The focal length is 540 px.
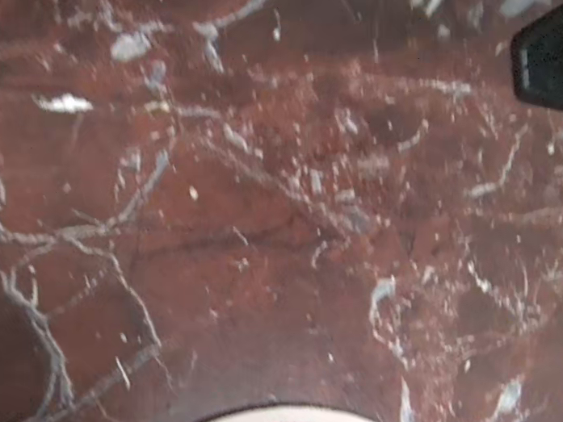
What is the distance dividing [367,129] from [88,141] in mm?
100

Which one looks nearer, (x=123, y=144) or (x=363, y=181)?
(x=123, y=144)

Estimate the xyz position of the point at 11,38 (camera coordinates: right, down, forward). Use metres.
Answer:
(-0.081, -0.050, 0.157)

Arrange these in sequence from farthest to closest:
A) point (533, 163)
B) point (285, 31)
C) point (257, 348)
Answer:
point (533, 163)
point (285, 31)
point (257, 348)

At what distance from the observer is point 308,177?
198mm

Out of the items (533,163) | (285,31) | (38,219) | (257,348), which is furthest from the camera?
(533,163)

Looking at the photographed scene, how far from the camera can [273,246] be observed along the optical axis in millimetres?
188

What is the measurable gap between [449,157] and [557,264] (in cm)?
6.0

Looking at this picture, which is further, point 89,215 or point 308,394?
point 308,394

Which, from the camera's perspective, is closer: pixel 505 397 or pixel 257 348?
pixel 257 348

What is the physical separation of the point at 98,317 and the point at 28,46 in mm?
80

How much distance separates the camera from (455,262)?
221mm

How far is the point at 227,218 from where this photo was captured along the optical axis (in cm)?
18.1

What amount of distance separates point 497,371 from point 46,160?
0.577ft

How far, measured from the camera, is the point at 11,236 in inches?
5.79

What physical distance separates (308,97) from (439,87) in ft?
0.176

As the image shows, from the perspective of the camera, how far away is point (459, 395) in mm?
213

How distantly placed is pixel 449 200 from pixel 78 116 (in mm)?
136

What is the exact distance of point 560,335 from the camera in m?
0.238

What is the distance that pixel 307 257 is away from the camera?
193mm

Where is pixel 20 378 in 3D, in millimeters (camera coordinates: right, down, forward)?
(-75, 45, 141)

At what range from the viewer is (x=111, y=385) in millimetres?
154

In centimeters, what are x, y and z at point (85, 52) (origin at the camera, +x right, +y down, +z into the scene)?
(-6.1, -4.6, 16.7)
